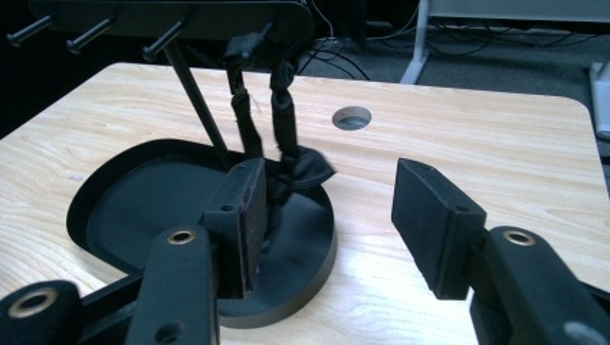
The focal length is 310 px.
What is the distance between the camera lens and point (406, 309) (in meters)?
0.234

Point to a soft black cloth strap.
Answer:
(284,135)

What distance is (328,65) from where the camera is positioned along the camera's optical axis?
172.3 cm

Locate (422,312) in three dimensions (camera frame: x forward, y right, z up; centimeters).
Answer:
(23.1, 8.7, -10.4)

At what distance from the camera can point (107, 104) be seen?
20.93 inches

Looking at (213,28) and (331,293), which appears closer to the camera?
(213,28)

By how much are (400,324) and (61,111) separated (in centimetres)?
62.8

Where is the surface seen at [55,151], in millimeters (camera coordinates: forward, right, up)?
(462, -371, 31)

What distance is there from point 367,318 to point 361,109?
26.2cm

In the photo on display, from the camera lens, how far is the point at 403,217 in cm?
9.8

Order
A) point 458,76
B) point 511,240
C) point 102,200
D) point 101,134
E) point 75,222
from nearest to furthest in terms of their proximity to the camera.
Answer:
point 511,240, point 75,222, point 102,200, point 101,134, point 458,76

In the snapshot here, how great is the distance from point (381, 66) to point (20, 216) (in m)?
1.575

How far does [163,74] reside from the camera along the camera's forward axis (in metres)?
0.575

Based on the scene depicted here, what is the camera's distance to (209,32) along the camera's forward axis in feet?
0.683

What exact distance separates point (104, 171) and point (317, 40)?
1.764 m

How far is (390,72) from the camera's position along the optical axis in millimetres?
1579

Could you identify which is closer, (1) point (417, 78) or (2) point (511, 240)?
(2) point (511, 240)

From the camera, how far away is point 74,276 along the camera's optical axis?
305 millimetres
